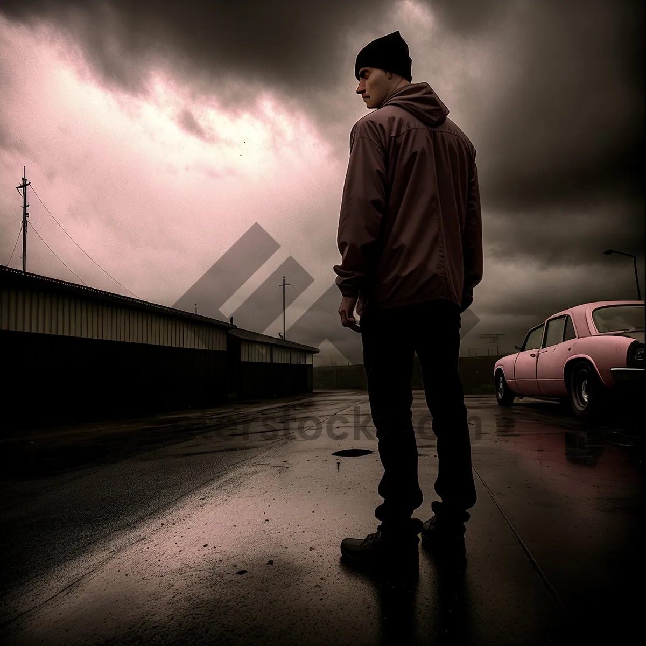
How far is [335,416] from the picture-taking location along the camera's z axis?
8.00m

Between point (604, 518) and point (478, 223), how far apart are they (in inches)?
58.7

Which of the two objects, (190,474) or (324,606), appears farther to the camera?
(190,474)

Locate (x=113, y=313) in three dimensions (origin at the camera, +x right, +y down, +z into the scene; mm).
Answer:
(-5767, -275, 11922)

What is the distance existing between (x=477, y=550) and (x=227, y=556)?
0.98m

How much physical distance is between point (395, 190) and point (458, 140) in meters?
0.46

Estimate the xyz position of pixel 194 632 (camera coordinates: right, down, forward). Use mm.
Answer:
(-361, 867, 1212)

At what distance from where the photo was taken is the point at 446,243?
1792 mm

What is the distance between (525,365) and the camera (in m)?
7.96

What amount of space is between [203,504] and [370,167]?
78.7 inches

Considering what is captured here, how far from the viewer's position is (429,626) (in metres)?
1.20

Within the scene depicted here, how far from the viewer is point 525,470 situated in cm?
303

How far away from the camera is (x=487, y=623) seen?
1.21 m

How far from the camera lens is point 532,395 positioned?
7.90m

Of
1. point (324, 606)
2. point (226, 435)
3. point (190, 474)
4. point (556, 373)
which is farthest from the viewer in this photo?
point (556, 373)

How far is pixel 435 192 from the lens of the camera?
1786 millimetres

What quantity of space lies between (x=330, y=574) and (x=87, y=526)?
1389 millimetres

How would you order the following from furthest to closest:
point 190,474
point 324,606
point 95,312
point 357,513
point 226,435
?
point 95,312 > point 226,435 > point 190,474 > point 357,513 > point 324,606

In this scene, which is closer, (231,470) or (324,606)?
(324,606)

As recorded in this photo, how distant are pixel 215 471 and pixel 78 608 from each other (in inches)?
77.3

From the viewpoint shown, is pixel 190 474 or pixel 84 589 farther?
pixel 190 474

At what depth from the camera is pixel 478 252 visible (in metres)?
2.07

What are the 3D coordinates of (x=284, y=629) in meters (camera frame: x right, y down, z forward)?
(-0.11, 0.86, 1.21)
